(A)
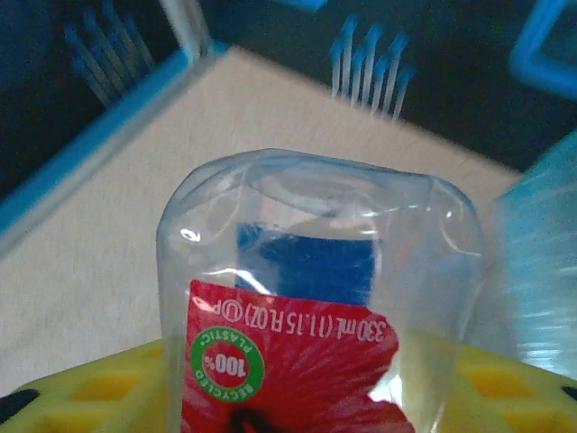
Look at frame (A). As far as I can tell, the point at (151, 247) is 19.4 inches from the camera.
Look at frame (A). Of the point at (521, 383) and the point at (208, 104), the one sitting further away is the point at (208, 104).
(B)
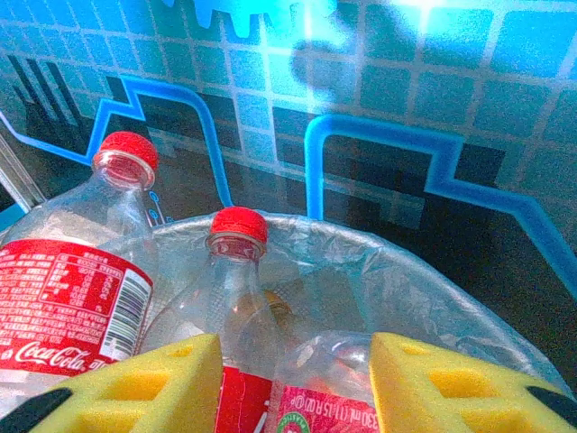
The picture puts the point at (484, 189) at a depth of 9.5 inches.
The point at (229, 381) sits 4.9 inches from the camera.
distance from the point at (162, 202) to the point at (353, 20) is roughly 14.2 inches
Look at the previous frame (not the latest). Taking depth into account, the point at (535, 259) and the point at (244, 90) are 21.9 inches apart.
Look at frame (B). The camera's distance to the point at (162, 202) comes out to 19.2 inches.
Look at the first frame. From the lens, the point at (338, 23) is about 18.7 inches away.
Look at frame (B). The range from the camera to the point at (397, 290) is 6.4 inches.
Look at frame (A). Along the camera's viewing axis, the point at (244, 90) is 24.2 inches out.
